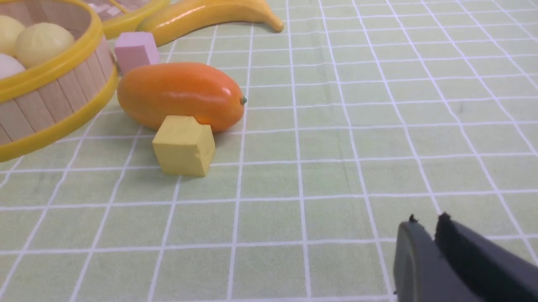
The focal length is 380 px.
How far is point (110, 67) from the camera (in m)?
0.391
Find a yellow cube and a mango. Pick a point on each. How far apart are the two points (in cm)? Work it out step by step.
Yellow cube: at (184, 145), depth ≈ 28.6 cm
Mango: at (181, 94), depth ≈ 30.7 cm
Difference across the image ≈ 4.2 cm
Depth difference = 30.7 - 28.6 = 2.1 cm
Straight-line distance = √(difference across the image² + depth difference²) = √(4.2² + 2.1²) = 4.7 cm
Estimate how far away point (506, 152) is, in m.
0.309
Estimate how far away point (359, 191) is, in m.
0.288
